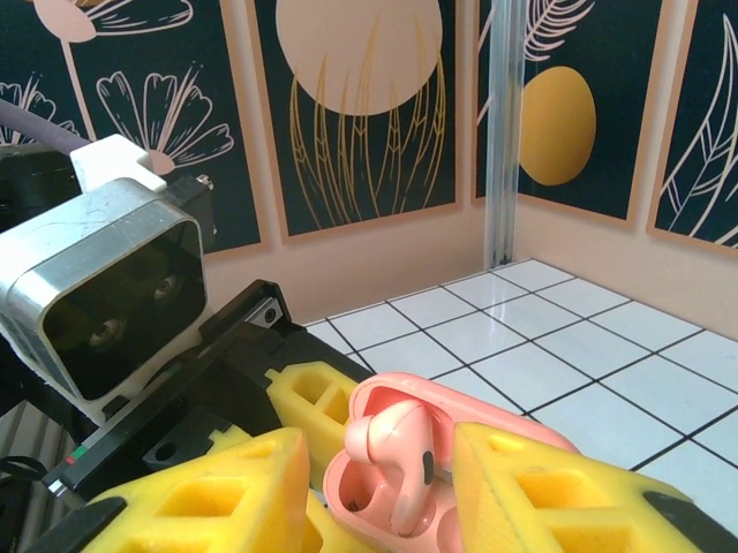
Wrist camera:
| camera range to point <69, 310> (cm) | 8.9 |
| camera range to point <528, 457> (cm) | 7.3 |
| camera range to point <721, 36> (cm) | 49.0 |
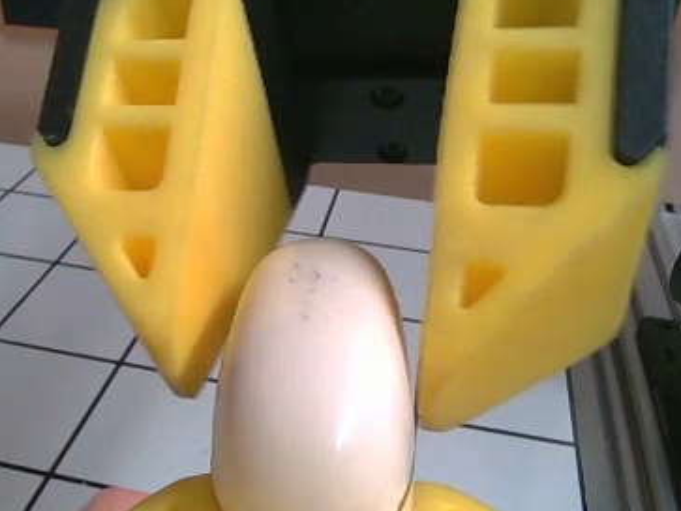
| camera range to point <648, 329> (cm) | 55.4 |
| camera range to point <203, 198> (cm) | 10.0 |
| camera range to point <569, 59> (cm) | 9.4 |
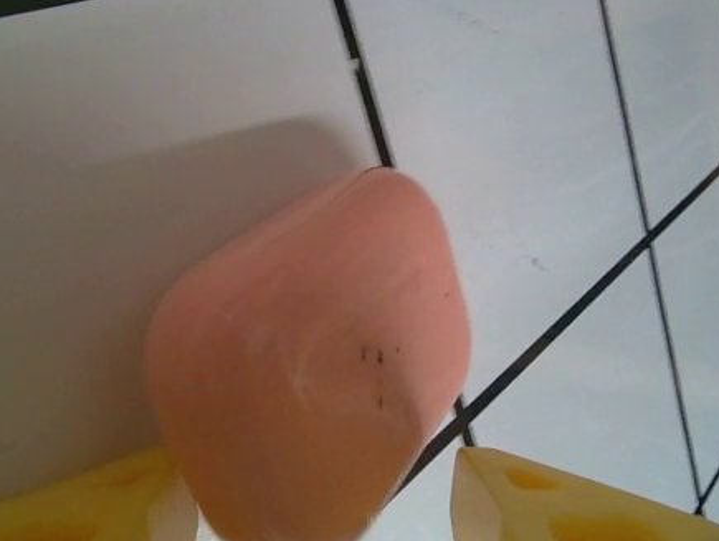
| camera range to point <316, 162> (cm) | 11.4 |
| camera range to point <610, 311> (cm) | 19.0 |
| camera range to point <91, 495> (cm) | 7.5 |
